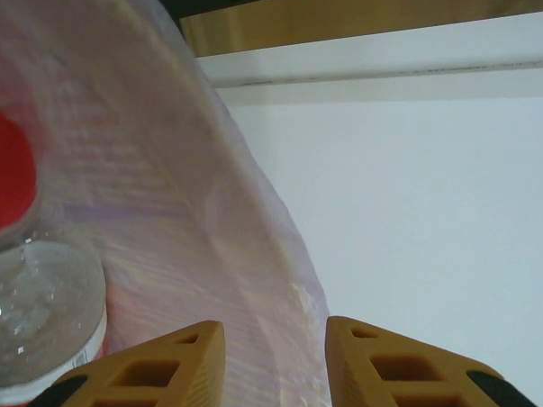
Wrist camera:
What is the depth value of point 294,190? (in cm) No need to be exact.
Answer:
48 cm, roughly.
what depth is point 413,12 at
(in cm) No need to be exact.
Answer:
The depth is 30 cm.
What is the distance between the camera and point 410,15? (in cm) No need to be exact.
Answer:
Around 30 cm.
